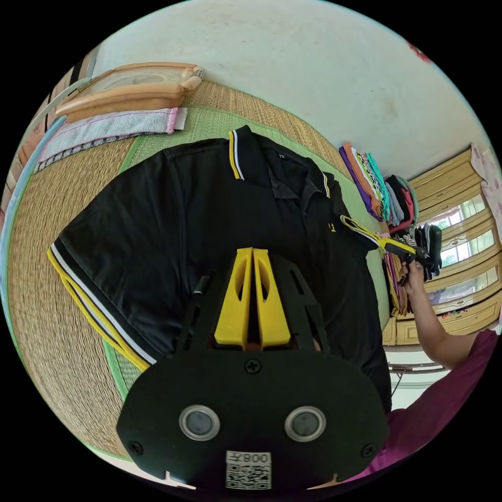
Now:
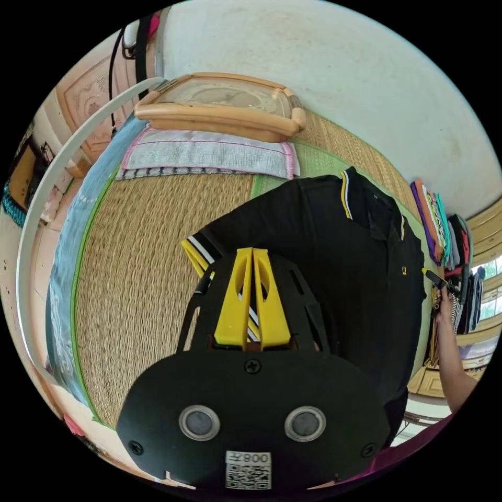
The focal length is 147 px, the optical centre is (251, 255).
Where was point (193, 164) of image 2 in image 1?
[84, 140]
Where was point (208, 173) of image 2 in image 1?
[96, 145]
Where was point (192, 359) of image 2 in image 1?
on the gripper
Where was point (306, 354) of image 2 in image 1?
on the gripper
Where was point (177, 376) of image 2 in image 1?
on the gripper
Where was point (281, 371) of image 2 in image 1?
on the gripper
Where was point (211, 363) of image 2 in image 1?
on the gripper
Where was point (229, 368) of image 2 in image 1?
on the gripper
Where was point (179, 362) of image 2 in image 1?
on the gripper
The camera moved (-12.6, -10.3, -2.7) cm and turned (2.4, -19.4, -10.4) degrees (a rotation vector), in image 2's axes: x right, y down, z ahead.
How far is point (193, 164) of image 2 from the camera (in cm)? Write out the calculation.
In image 1: (84, 140)
Lens distortion: too large to triangulate
Depth by eye: about 24.5 cm
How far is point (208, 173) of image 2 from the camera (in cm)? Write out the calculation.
In image 1: (96, 145)
Lens distortion: too large to triangulate
Depth by eye: about 26.6 cm
